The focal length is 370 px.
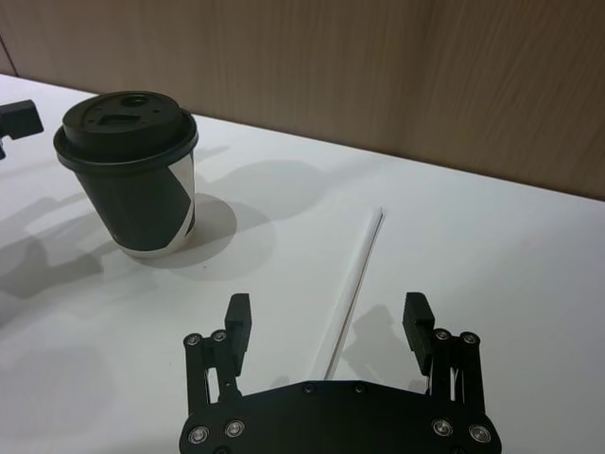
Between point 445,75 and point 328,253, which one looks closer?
point 328,253

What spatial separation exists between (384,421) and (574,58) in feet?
1.14

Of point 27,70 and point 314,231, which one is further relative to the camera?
point 27,70

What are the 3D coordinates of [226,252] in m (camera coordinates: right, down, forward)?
(-0.064, 0.021, 0.305)

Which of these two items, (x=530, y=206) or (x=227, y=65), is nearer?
(x=530, y=206)

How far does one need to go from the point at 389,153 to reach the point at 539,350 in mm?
247

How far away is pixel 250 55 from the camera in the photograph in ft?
1.32

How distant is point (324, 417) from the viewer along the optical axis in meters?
0.10

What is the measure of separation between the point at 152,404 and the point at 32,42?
0.52m

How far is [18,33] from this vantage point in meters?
0.49

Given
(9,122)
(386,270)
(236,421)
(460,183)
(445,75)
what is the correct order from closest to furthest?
(236,421) < (9,122) < (386,270) < (445,75) < (460,183)

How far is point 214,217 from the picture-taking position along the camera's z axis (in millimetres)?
334

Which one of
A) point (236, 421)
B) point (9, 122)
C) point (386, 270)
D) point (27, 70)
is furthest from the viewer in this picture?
point (27, 70)

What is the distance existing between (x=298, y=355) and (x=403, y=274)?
112 mm

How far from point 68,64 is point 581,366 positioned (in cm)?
64.4

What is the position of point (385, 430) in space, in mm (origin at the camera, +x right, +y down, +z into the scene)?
(22, 56, 100)

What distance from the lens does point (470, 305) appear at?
28.3 cm

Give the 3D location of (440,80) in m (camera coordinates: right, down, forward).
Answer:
(0.130, -0.140, 0.353)

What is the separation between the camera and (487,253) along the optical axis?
327 mm

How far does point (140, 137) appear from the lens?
0.747ft

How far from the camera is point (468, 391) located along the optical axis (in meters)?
0.13

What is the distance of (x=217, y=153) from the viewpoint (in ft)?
1.35

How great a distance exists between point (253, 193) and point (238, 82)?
0.15 m
